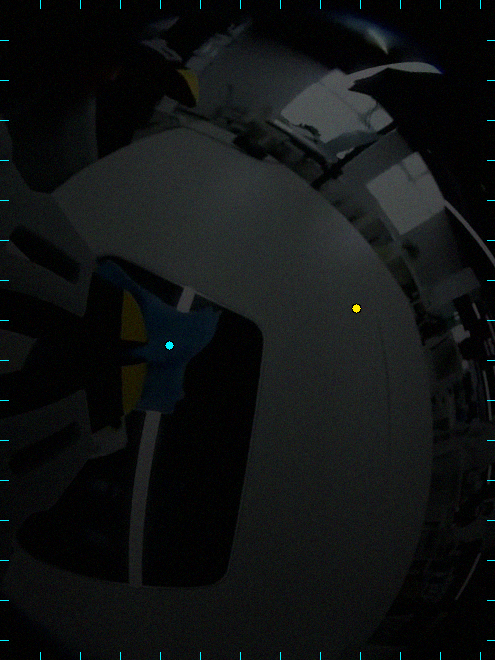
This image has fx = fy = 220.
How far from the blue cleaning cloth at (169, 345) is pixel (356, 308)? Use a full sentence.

The estimated distance from the blue cleaning cloth at (169, 345) to pixel (356, 308) is 0.350 m.

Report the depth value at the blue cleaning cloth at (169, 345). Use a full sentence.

The camera depth at the blue cleaning cloth at (169, 345) is 0.113 m.

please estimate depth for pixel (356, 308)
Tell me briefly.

The range from the camera to pixel (356, 308) is 0.354 m.

